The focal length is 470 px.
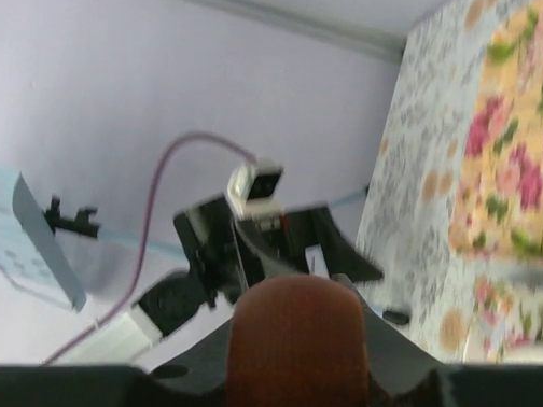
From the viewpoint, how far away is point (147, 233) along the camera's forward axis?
84.7cm

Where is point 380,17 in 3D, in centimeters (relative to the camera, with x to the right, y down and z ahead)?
(17.6, -29.6, 74.3)

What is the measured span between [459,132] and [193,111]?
1.620 ft

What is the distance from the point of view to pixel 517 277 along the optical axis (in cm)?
32.5

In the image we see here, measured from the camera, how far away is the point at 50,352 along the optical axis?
0.86m

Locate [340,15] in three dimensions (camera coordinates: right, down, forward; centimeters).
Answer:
(11.8, -31.4, 78.5)

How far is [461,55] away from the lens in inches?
20.52

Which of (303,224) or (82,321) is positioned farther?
(82,321)

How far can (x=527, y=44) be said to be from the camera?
0.38m

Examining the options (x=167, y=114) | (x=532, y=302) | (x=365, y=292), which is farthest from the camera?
(x=167, y=114)

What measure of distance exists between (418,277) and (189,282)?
0.26 metres

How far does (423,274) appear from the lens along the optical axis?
483mm

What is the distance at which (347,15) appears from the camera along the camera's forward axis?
30.56 inches

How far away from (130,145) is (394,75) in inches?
19.14

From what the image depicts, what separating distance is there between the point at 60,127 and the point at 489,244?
28.58 inches

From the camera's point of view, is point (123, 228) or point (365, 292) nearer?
point (365, 292)

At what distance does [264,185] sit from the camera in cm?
51.5

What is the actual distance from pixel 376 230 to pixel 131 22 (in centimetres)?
53.9

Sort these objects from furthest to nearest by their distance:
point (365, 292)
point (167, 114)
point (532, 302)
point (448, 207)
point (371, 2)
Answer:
point (167, 114) → point (371, 2) → point (365, 292) → point (448, 207) → point (532, 302)

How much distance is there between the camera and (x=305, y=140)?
847 millimetres

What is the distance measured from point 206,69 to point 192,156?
153 millimetres

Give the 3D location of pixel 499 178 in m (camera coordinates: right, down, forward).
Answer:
(0.192, -0.021, 0.377)

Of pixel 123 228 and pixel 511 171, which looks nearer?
pixel 511 171
